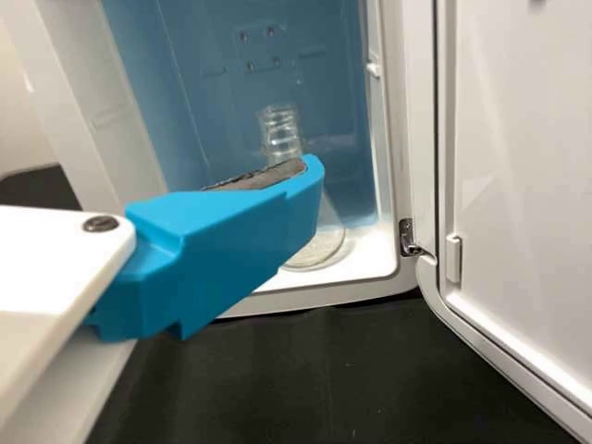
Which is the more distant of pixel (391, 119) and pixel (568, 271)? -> pixel (391, 119)
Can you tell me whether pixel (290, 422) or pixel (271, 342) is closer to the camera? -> pixel (290, 422)
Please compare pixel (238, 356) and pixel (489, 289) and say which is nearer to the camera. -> pixel (489, 289)
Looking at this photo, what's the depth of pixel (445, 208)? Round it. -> 10 inches
